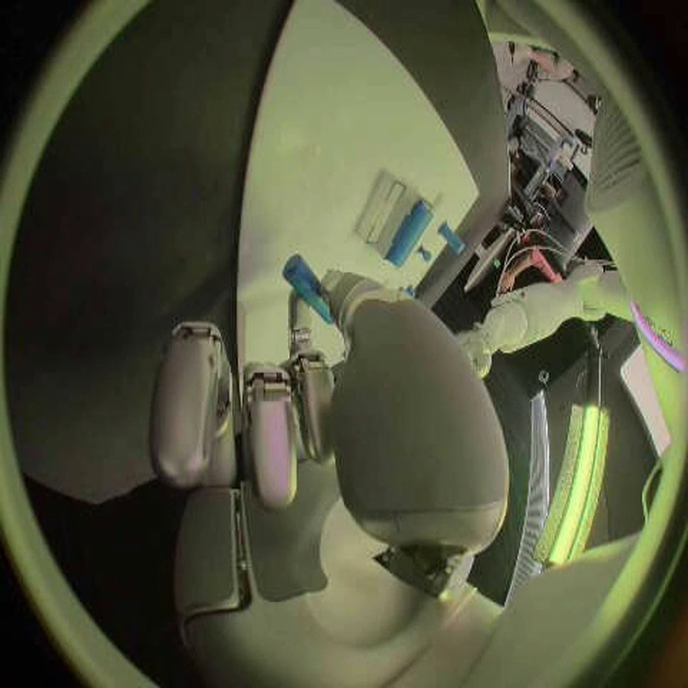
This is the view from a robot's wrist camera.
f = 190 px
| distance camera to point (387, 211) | 15.6cm |
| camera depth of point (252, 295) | 14.8cm |
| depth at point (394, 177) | 14.4cm |
